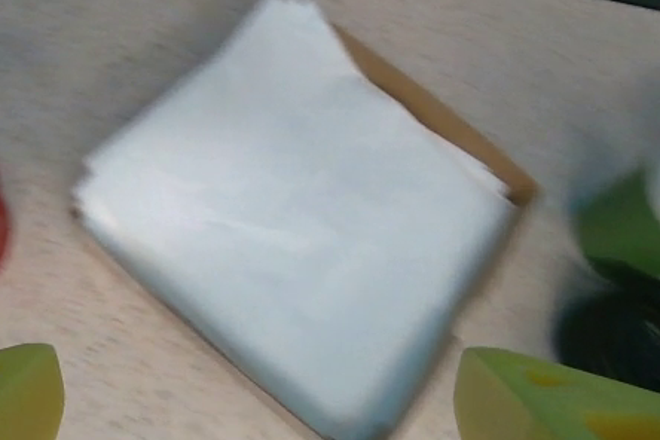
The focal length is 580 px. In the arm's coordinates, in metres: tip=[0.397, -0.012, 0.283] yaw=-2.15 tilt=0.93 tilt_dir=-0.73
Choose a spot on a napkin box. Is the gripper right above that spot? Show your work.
Napkin box: pixel (295, 216)
Spot straight below the gripper: (167, 419)
Offset right in the image ~ 0.070 m
Offset up in the image ~ 0.119 m
Image right, in the arm's axes = (cos(yaw), sin(yaw)) = (cos(-2.15), sin(-2.15)) = (-0.547, -0.837)
Image up, in the arm's axes = (-sin(yaw), cos(yaw)) = (0.837, -0.547)
Move = offset right * image right + offset up * image up = 0.070 * (-0.547, -0.837) + 0.119 * (0.837, -0.547) = (0.061, -0.124) m
Target = tip + move = (0.397, -0.012) + (0.061, -0.124) = (0.458, -0.136) m
Length of the move = sqrt(0.061**2 + (-0.124)**2) = 0.138 m
Lined up (within 0.02 m)? 0.138 >= 0.02, so no
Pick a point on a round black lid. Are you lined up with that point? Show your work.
Round black lid: pixel (644, 330)
Spot straight below the gripper: (167, 419)
Offset right in the image ~ 0.291 m
Offset up in the image ~ 0.053 m
Image right, in the arm's axes = (cos(yaw), sin(yaw)) = (cos(-2.15), sin(-2.15)) = (-0.547, -0.837)
Image up, in the arm's axes = (-sin(yaw), cos(yaw)) = (0.837, -0.547)
Move = offset right * image right + offset up * image up = 0.291 * (-0.547, -0.837) + 0.053 * (0.837, -0.547) = (-0.115, -0.273) m
Target = tip + move = (0.397, -0.012) + (-0.115, -0.273) = (0.282, -0.285) m
Length of the move = sqrt((-0.115)**2 + (-0.273)**2) = 0.296 m
Lined up (within 0.02 m)? 0.296 >= 0.02, so no
